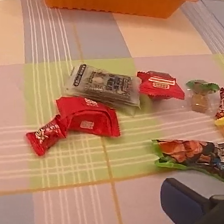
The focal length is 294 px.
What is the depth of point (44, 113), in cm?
32.3
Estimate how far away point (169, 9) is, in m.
0.444
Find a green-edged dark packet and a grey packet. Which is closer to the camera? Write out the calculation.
Green-edged dark packet: pixel (202, 160), depth: about 27.6 cm
Grey packet: pixel (102, 87), depth: about 32.5 cm
Compare the depths: 27.6 < 32.5
Closer: green-edged dark packet
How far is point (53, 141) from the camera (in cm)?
29.0
